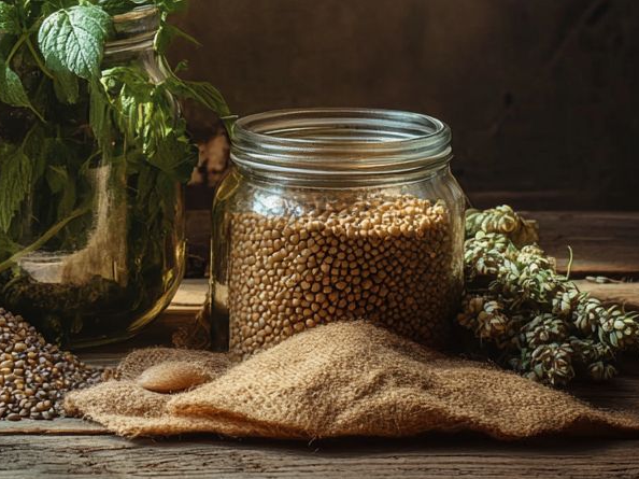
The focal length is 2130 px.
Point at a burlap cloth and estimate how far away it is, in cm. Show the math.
Pixel: (335, 394)
Opposite edges: (72, 394), (637, 425)
Span in pixels = √((637 − 72)² + (425 − 394)²) = 566 px
Real span ≈ 21.8 cm
Depth = focal length × real span / span in pixels = 2130 × 21.8 / 566 = 82.0 cm
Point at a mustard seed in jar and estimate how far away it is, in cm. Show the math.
Pixel: (335, 226)
Opposite edges: (210, 271), (457, 184)
Span in pixels = √((457 − 210)² + (271 − 184)²) = 262 px
Real span ≈ 10.7 cm
Depth = focal length × real span / span in pixels = 2130 × 10.7 / 262 = 87.0 cm
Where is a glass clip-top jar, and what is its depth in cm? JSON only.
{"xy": [69, 203], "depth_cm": 88.7}
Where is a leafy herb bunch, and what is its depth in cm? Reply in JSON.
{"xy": [44, 38], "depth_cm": 85.0}
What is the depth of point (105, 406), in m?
0.84
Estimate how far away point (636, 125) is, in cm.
119.6
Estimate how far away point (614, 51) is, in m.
1.19
